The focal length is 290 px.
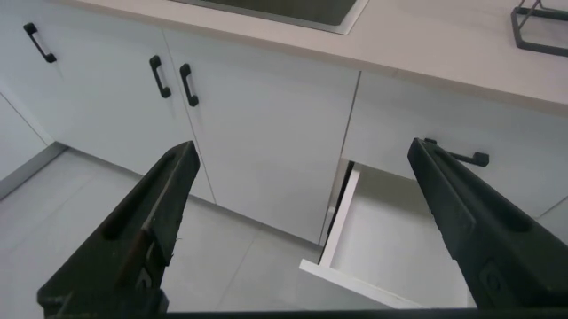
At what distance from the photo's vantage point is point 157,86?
659 millimetres

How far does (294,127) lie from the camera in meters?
0.583

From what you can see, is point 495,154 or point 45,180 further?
point 45,180

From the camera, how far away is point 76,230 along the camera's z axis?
40.22 inches

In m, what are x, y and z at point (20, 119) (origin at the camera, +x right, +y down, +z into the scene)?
(-0.914, -0.152, 1.037)

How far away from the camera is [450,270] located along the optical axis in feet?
2.017

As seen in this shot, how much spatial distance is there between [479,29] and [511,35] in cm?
5.0

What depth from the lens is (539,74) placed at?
40.3cm

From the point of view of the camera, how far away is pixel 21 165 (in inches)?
43.19

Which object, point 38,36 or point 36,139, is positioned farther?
point 36,139

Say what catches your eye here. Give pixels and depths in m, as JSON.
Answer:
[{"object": "open drawer", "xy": [390, 248], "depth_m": 0.647}]

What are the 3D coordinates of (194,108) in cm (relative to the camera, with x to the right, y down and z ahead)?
(-18.8, -12.2, 66.4)

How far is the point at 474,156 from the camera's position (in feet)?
1.501

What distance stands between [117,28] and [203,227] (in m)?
0.676

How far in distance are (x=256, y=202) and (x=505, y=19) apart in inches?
27.68

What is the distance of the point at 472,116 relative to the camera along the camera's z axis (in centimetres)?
42.2

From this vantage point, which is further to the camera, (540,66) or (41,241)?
(41,241)

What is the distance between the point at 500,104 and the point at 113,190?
120.3 cm
